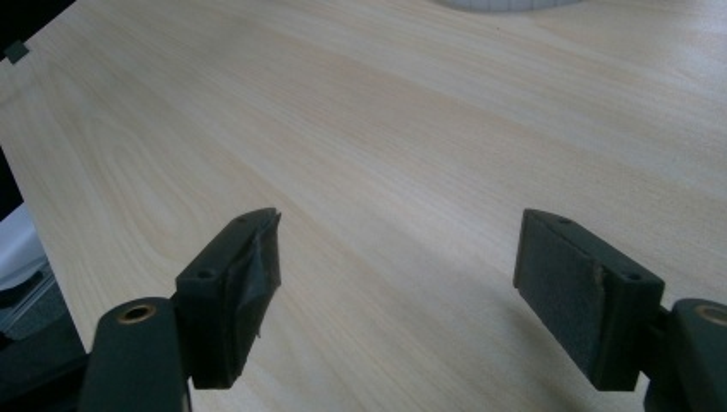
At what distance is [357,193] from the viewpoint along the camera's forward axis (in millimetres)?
161

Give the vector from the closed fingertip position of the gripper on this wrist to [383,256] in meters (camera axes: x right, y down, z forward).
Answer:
(-0.001, 0.013, 0.031)

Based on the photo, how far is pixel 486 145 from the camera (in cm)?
15.1

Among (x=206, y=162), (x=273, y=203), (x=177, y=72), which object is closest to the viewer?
(x=273, y=203)

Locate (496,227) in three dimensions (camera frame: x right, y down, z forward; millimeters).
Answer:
(48, 8, 134)

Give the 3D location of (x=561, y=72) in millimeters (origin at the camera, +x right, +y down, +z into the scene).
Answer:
(83, -56, 155)

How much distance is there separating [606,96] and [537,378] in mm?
108

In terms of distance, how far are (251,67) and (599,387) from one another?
0.232 metres

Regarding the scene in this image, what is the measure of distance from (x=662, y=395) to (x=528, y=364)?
0.167ft

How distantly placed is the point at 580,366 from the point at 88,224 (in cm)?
24.6

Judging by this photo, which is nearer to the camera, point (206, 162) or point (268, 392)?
point (268, 392)

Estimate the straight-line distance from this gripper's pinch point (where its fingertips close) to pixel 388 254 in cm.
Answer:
3.3

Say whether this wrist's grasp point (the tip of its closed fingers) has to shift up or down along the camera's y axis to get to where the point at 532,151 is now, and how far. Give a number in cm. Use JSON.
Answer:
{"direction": "up", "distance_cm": 2.7}

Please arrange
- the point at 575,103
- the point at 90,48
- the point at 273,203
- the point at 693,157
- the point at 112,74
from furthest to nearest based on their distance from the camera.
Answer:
1. the point at 90,48
2. the point at 112,74
3. the point at 273,203
4. the point at 575,103
5. the point at 693,157

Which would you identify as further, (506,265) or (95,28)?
(95,28)

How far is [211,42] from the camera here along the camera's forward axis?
0.264 meters

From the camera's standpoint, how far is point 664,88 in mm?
137

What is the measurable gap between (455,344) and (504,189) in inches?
2.33

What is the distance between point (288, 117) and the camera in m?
0.199

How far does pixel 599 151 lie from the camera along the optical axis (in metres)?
0.135

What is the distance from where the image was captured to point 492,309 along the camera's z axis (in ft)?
0.400

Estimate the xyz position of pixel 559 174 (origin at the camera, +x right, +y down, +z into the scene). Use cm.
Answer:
(7.2, -1.1, 13.6)

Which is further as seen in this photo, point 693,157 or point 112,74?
point 112,74

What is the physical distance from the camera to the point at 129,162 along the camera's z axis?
0.228 metres

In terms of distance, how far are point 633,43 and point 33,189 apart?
0.353 meters

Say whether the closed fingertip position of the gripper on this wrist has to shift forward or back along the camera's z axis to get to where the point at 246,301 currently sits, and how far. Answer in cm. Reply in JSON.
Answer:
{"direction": "back", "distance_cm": 3.7}

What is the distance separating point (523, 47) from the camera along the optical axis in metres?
0.168
